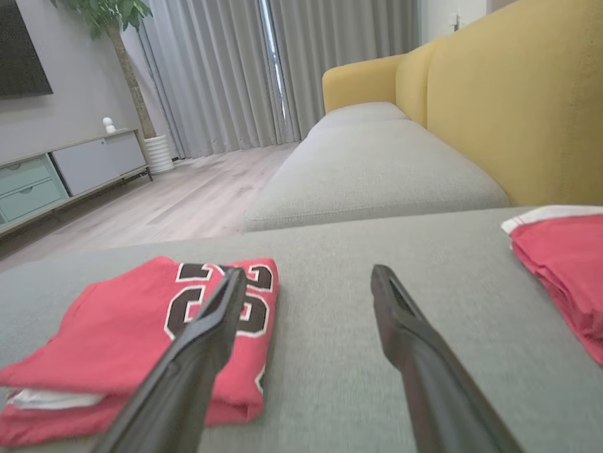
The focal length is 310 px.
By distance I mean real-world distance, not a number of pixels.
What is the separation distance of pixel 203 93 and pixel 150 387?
13.440 feet

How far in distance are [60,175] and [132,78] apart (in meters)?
1.456

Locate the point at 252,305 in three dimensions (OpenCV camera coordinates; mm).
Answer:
(-37, 59, 229)

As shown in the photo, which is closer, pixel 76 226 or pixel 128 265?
pixel 128 265

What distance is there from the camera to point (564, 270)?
0.225 meters

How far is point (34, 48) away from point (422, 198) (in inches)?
117.90

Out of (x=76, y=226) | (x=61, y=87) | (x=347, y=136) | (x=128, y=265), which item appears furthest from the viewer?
(x=61, y=87)

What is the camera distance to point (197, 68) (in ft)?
11.785

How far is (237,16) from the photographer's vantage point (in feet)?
10.875

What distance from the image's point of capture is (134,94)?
10.201ft

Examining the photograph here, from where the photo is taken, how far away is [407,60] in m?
1.946

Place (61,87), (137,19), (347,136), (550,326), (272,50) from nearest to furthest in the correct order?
1. (550,326)
2. (347,136)
3. (61,87)
4. (137,19)
5. (272,50)

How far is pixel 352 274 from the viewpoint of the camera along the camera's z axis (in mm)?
305

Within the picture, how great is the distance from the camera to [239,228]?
152.5 cm

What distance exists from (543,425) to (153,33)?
4.390 meters

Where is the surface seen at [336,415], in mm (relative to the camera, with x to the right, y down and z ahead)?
(22, 115, 179)

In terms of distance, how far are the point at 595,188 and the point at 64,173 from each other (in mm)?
2672

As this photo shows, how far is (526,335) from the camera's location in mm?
207

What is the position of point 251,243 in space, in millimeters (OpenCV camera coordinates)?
(-69, 24, 430)

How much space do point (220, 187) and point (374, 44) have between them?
86.47 inches

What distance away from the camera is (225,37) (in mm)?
3415

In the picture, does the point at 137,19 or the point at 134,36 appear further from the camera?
the point at 134,36

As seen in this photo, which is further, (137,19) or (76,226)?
(137,19)
